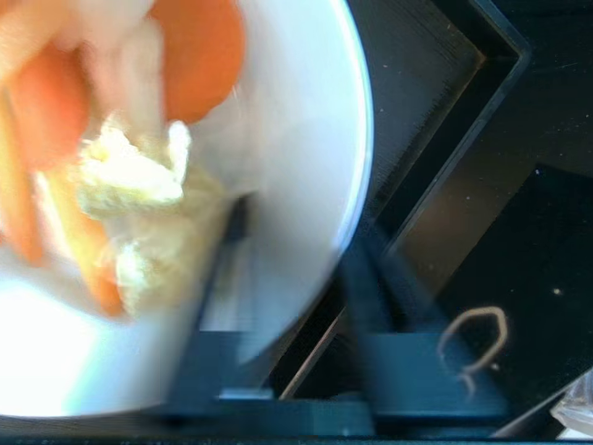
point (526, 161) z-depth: 0.165 m.
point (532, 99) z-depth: 0.153 m.
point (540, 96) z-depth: 0.154 m.
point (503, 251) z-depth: 0.184 m.
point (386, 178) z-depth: 0.159 m.
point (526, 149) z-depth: 0.163 m.
